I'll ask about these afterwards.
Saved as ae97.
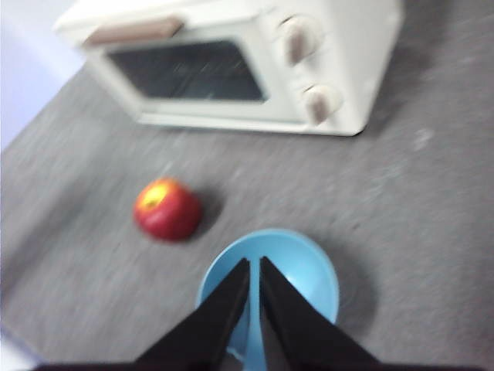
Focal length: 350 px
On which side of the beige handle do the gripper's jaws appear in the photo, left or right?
Right.
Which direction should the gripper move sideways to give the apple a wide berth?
Right.
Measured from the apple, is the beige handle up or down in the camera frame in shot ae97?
Up.
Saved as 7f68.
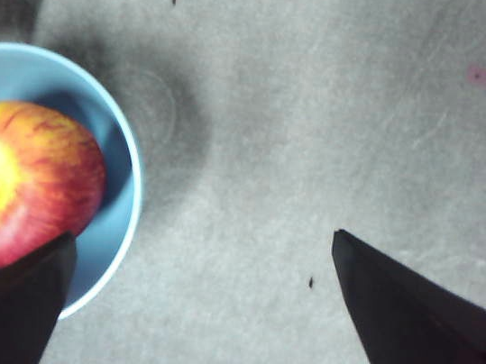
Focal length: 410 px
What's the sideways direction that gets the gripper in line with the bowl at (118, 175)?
Left.
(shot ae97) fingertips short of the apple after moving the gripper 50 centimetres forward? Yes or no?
No.
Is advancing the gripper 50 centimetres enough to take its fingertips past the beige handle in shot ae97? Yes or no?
Yes.
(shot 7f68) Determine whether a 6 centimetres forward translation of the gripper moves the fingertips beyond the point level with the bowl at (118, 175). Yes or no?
No.
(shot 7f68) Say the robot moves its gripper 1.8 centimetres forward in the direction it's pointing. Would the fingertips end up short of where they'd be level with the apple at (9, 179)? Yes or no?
Yes.
